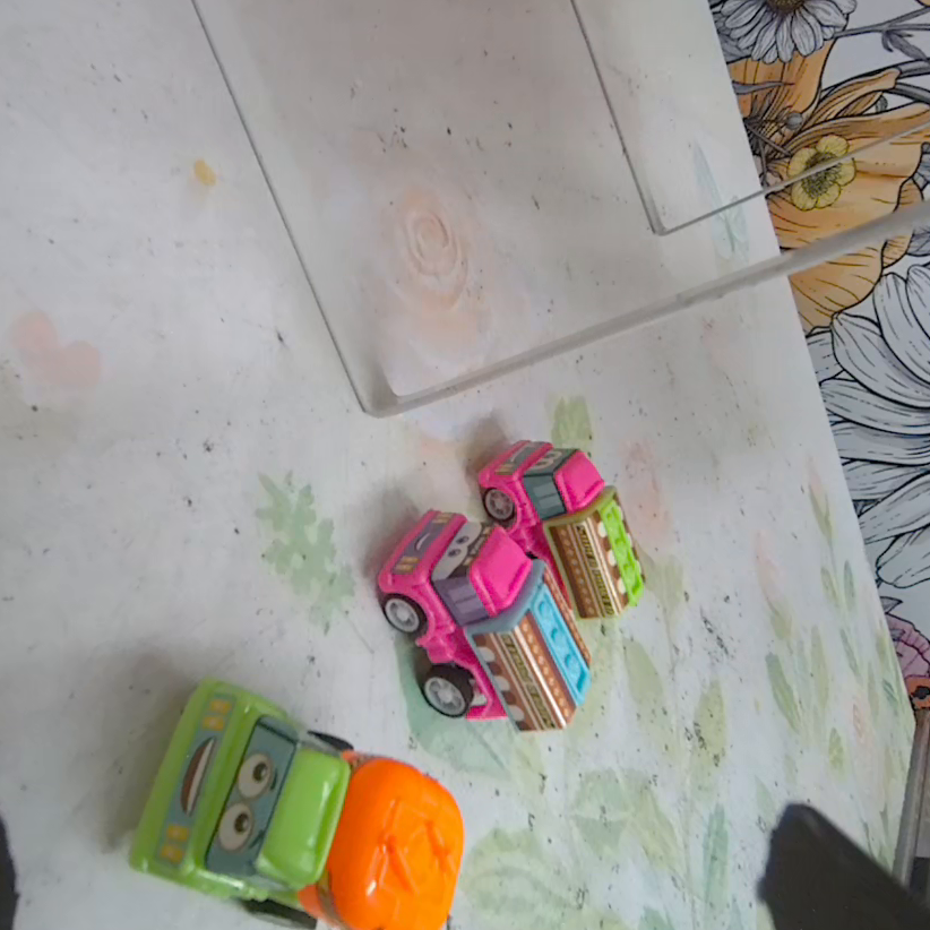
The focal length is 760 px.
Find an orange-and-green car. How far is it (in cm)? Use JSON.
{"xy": [298, 827], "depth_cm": 11.9}
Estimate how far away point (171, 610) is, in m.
0.14
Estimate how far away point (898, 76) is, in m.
0.69
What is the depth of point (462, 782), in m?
0.20
